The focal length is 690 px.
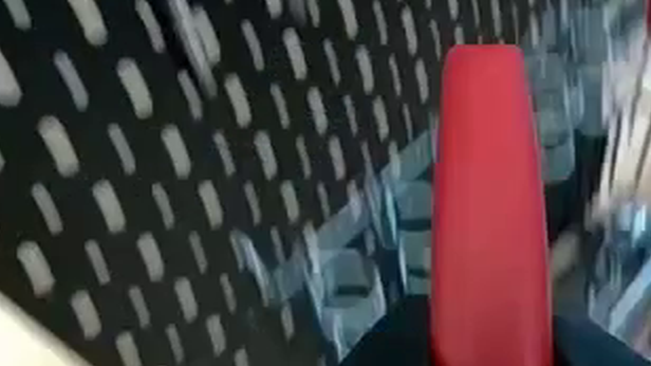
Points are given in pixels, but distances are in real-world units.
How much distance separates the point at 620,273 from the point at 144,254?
1.010 ft

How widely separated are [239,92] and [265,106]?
0.012 metres

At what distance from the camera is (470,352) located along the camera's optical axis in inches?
3.07

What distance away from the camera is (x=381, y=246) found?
0.303 meters

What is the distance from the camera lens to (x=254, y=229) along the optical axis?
25.7 cm

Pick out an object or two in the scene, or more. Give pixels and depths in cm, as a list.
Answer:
- black perforated upright peg board (47, 102): 19.4 cm

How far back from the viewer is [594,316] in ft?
1.310

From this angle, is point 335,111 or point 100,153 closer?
point 100,153

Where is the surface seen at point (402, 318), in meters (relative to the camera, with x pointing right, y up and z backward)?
(0.011, -0.019, -0.093)

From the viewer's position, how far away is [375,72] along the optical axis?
268 mm

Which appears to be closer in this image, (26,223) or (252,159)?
(26,223)

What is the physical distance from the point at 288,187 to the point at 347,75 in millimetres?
47

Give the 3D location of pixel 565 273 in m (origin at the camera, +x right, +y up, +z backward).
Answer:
(0.157, -0.059, -0.429)

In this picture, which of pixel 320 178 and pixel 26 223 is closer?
pixel 26 223

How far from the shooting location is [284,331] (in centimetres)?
28.7

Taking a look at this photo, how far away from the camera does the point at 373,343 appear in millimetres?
85

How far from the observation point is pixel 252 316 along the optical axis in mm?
272
